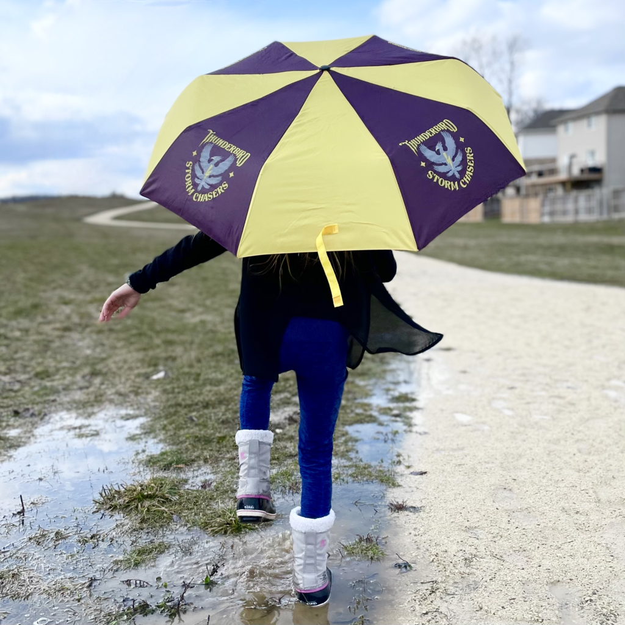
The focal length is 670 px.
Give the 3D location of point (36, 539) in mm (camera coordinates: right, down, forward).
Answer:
(-1213, 999, 2951)

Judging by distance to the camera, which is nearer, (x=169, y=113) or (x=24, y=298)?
(x=169, y=113)

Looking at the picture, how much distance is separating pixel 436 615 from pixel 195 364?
13.7 ft

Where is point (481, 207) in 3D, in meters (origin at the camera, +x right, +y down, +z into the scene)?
(10.29, -6.38, 40.97)

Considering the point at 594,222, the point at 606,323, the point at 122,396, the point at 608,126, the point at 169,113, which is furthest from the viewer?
the point at 608,126

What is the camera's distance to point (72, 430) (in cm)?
446

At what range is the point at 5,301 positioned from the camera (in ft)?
30.2

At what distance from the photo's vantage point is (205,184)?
2.31 metres

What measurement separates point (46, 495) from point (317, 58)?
8.20 ft

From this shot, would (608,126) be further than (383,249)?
Yes

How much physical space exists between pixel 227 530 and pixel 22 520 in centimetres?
97

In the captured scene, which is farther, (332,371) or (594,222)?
(594,222)

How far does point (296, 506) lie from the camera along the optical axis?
330 cm

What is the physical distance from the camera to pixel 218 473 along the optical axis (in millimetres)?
3658

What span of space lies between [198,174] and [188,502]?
1.71 meters

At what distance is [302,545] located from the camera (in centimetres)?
248

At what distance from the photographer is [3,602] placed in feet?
8.18

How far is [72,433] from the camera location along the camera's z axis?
4398 millimetres

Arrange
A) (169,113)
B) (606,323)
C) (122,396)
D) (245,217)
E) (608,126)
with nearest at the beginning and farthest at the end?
(245,217)
(169,113)
(122,396)
(606,323)
(608,126)

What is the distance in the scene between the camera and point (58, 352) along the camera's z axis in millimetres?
6773

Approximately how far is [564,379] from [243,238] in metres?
4.33

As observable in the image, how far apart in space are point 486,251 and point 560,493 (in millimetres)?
16117

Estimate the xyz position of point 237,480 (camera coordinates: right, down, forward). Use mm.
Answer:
(-398, 895, 3576)
